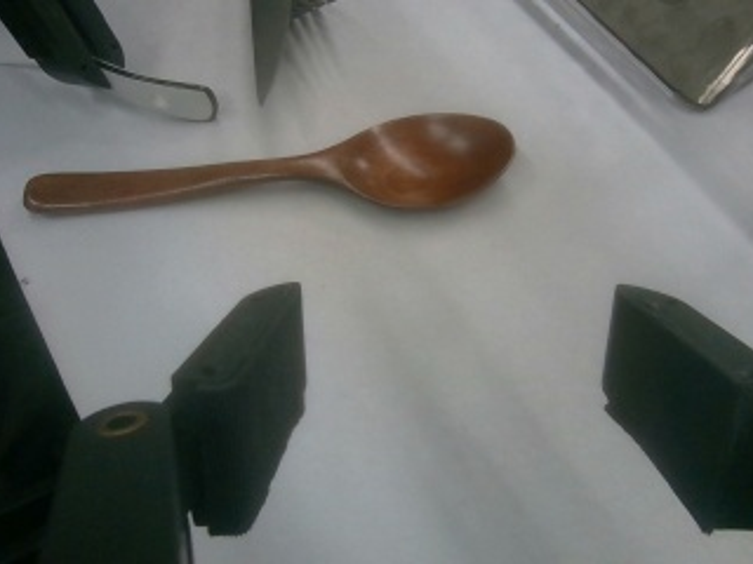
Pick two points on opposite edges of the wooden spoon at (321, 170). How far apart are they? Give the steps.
Actual size ≈ 18.1 cm
Edge pixels: (24, 198), (511, 153)
Apparent size = √((511 - 24)² + (198 - 153)²) = 489 px
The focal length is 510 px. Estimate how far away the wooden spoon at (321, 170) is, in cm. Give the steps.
Depth = focal length × actual size / apparent size = 510 × 18.1 / 489 = 18.9 cm
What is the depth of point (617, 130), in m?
0.22
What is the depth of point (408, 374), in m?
0.18
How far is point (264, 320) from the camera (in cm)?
8.3
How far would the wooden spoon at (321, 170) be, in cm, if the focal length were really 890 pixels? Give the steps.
Depth = focal length × actual size / apparent size = 890 × 18.1 / 489 = 32.9 cm
